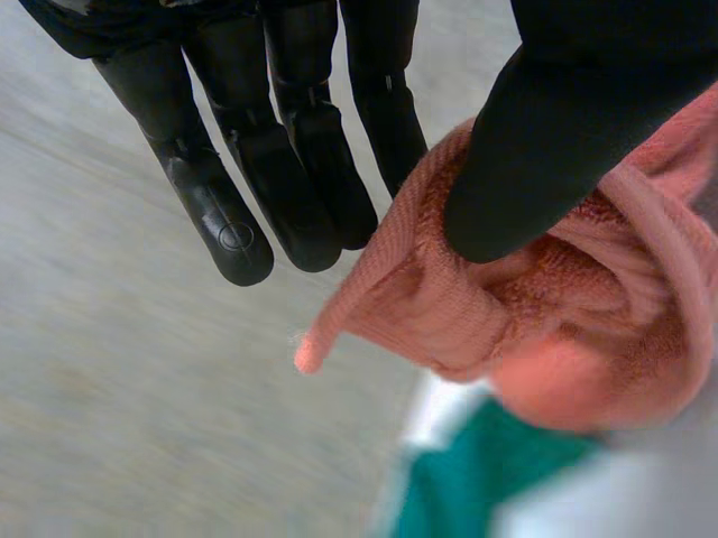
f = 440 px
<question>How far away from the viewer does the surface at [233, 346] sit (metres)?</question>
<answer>0.569 meters</answer>
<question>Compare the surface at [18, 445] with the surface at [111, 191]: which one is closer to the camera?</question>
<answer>the surface at [18, 445]</answer>
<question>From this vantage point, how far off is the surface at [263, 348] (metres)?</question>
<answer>0.578 meters</answer>
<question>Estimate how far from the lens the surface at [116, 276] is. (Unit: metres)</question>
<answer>0.556 meters</answer>
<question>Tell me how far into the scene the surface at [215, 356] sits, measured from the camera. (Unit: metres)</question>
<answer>0.561 meters</answer>
